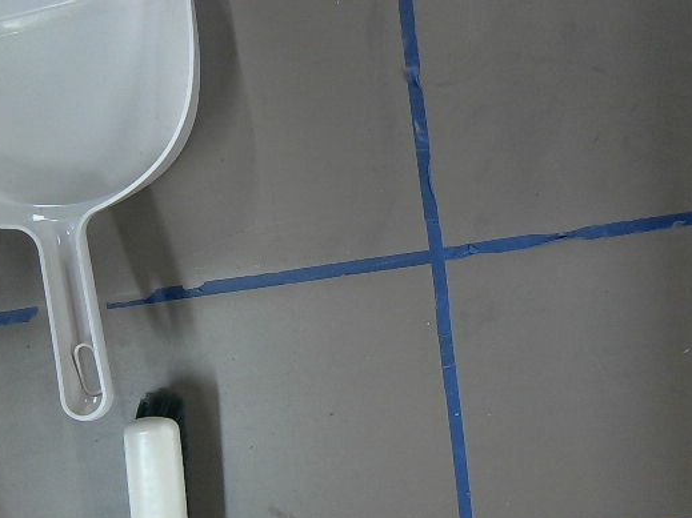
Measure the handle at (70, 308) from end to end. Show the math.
Physical size ≈ 13.1 cm
Edges: (56, 219), (88, 419)
Size in pixels = √((88 − 56)² + (419 − 219)²) = 203 px
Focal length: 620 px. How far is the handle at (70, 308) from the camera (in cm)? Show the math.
Depth = focal length × physical size / size in pixels = 620 × 13.1 / 203 = 40.0 cm
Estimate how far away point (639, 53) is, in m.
0.436
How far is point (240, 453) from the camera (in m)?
0.483
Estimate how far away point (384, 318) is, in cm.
46.6
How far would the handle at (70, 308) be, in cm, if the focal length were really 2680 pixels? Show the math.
Depth = focal length × physical size / size in pixels = 2680 × 13.1 / 203 = 172.9 cm
